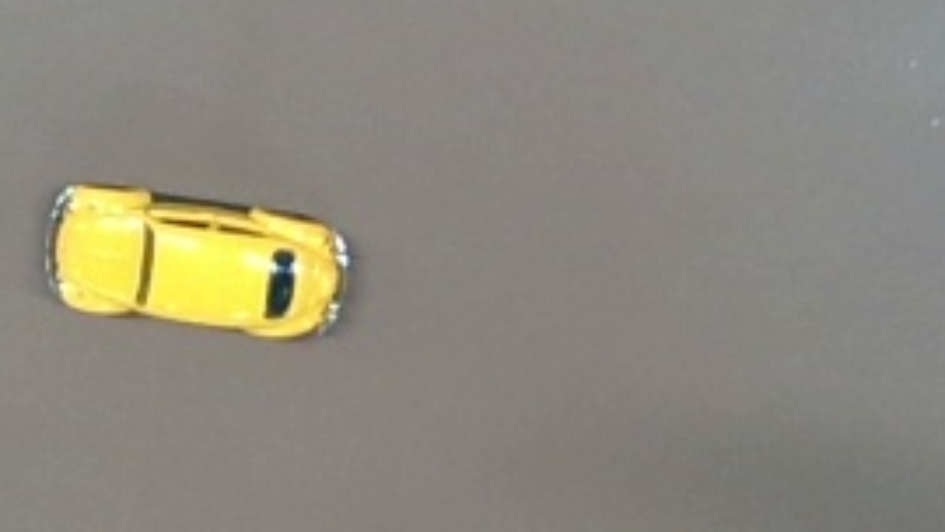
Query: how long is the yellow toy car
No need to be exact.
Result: I make the yellow toy car about 113 mm.
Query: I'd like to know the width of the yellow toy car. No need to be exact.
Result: 47 mm
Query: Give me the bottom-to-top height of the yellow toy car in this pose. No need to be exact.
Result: It's 35 mm tall.
